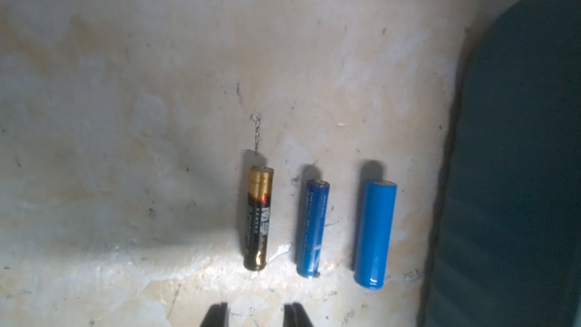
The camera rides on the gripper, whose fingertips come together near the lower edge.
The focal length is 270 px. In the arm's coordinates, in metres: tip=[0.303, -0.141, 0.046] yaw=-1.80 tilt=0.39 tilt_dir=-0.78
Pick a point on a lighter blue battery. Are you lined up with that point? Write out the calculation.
Lighter blue battery: at (375, 233)
Going straight down, the gripper lands at: (249, 268)
Offset right in the image ≈ 0.057 m
Offset up in the image ≈ 0.016 m
Image right, in the arm's axes = (cos(yaw), sin(yaw)) = (cos(-1.80), sin(-1.80)) = (-0.227, -0.974)
Image up, in the arm's axes = (-sin(yaw), cos(yaw)) = (0.974, -0.227)
Move = offset right × image right + offset up × image up = 0.057 × (-0.227, -0.974) + 0.016 × (0.974, -0.227) = (0.003, -0.059) m
Target = tip + move = (0.303, -0.141) + (0.003, -0.059) = (0.306, -0.200) m
Length of the move = √(0.003² + (-0.059)²) = 0.059 m
Lined up (within 0.02 m)? 0.059 ≥ 0.02, so no
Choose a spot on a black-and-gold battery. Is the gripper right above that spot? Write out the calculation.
Black-and-gold battery: at (258, 219)
Going straight down, the gripper lands at: (249, 268)
Offset right in the image ≈ 0.002 m
Offset up in the image ≈ 0.025 m
Image right, in the arm's axes = (cos(yaw), sin(yaw)) = (cos(-1.80), sin(-1.80)) = (-0.227, -0.974)
Image up, in the arm's axes = (-sin(yaw), cos(yaw)) = (0.974, -0.227)
Move = offset right × image right + offset up × image up = 0.002 × (-0.227, -0.974) + 0.025 × (0.974, -0.227) = (0.024, -0.008) m
Target = tip + move = (0.303, -0.141) + (0.024, -0.008) = (0.327, -0.149) m
Length of the move = √(0.024² + (-0.008)²) = 0.025 m
Lined up (within 0.02 m)? 0.025 ≥ 0.02, so no
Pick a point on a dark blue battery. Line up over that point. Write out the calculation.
Dark blue battery: at (312, 230)
Going straight down, the gripper lands at: (249, 268)
Offset right in the image ≈ 0.026 m
Offset up in the image ≈ 0.019 m
Image right, in the arm's axes = (cos(yaw), sin(yaw)) = (cos(-1.80), sin(-1.80)) = (-0.227, -0.974)
Image up, in the arm's axes = (-sin(yaw), cos(yaw)) = (0.974, -0.227)
Move = offset right × image right + offset up × image up = 0.026 × (-0.227, -0.974) + 0.019 × (0.974, -0.227) = (0.013, -0.030) m
Target = tip + move = (0.303, -0.141) + (0.013, -0.030) = (0.316, -0.171) m
Length of the move = √(0.013² + (-0.030)²) = 0.033 m
Already lined up (within 0.02 m)? 0.033 ≥ 0.02, so no
